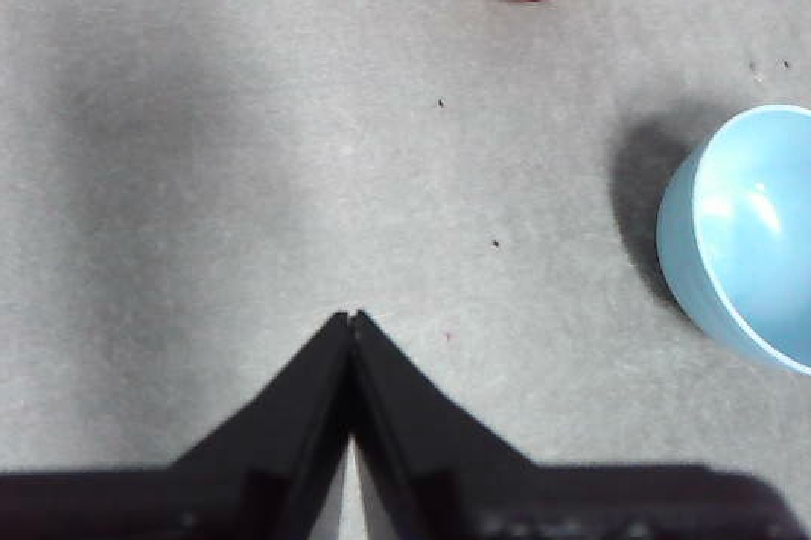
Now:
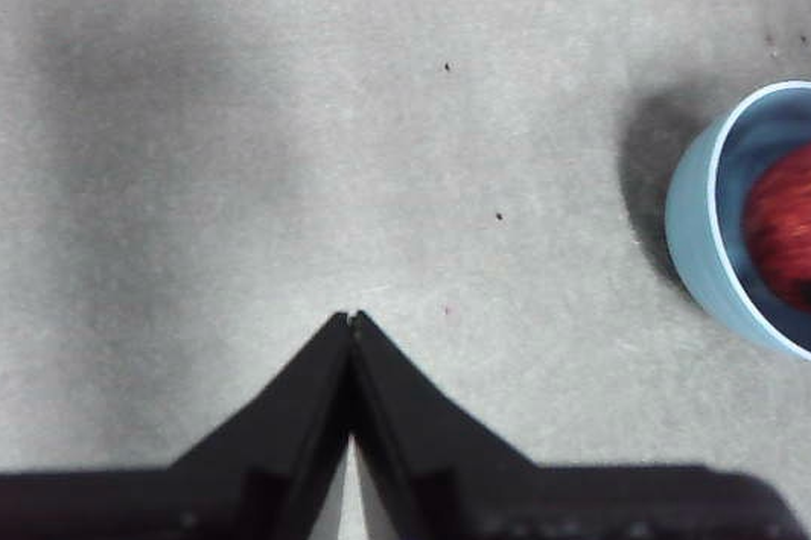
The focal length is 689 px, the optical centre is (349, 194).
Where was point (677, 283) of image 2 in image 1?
[673, 304]
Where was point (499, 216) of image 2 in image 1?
[496, 243]
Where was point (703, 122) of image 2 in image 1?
[691, 146]
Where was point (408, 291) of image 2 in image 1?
[410, 318]
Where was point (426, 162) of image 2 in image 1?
[423, 193]
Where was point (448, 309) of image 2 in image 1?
[449, 334]
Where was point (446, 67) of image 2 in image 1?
[440, 103]
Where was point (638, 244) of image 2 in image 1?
[633, 266]
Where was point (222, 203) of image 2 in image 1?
[230, 238]
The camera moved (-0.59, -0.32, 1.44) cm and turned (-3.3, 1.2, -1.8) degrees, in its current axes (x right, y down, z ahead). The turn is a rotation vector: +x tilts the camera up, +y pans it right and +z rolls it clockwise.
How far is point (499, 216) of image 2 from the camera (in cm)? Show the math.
In image 1: (496, 243)
Lens distortion: small
Corrected for the turn = (496, 243) rotated by (3.3, -1.2, 1.8) degrees = (480, 207)
Disparity in x = 480 - 499 = -19 px
Pixels from centre = 480 - 349 = 131 px
Depth = (focal length * move right - pixels from centre * move ahead) / disparity = (689 * (-0.59) - 131 * 1.44) / (-19) = (-406.51 - 188.64) / (-19) = -595.15 / (-19) = 31.3 cm
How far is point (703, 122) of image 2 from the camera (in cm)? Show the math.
In image 1: (691, 146)
Lens distortion: small
Corrected for the turn = (691, 146) rotated by (3.3, -1.2, 1.8) degrees = (677, 117)
Disparity in x = 677 - 703 = -26 px
Pixels from centre = 677 - 349 = 328 px
Depth = (focal length * move right - pixels from centre * move ahead) / disparity = (689 * (-0.59) - 328 * 1.44) / (-26) = (-406.51 - 472.32) / (-26) = -878.83 / (-26) = 33.8 cm
